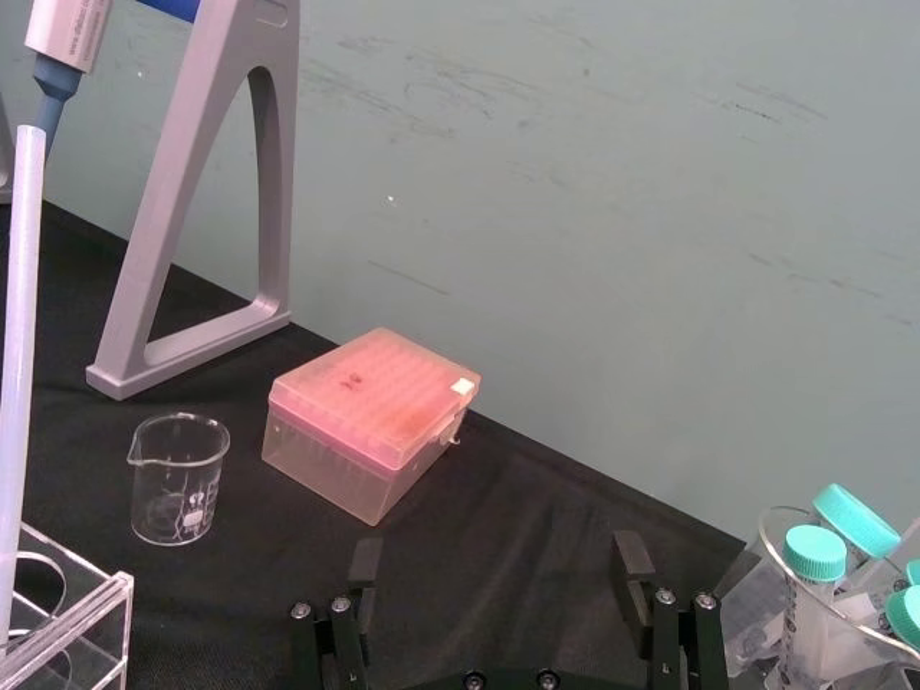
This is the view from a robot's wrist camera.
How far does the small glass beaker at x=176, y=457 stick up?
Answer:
Approximately 5.0 centimeters
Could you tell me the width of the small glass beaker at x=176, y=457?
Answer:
Approximately 3.4 centimeters
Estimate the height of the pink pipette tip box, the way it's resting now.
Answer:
Approximately 5.3 centimeters
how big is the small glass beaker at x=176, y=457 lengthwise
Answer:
Approximately 5.8 centimeters
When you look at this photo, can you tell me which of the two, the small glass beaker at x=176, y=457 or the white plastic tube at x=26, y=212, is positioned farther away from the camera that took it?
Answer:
The small glass beaker
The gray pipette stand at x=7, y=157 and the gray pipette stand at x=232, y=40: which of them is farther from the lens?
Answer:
The gray pipette stand at x=7, y=157
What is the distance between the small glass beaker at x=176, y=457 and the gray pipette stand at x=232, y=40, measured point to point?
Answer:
Approximately 21.0 centimeters
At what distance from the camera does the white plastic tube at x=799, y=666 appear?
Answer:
Approximately 22.7 centimeters
